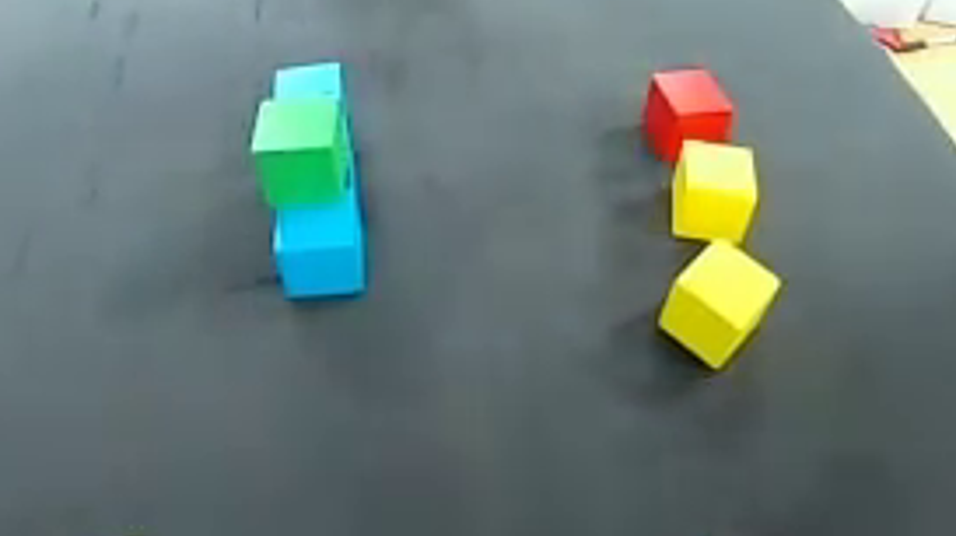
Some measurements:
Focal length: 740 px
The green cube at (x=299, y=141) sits 0.26 meters from the camera.
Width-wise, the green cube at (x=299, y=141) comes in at 0.03 meters.
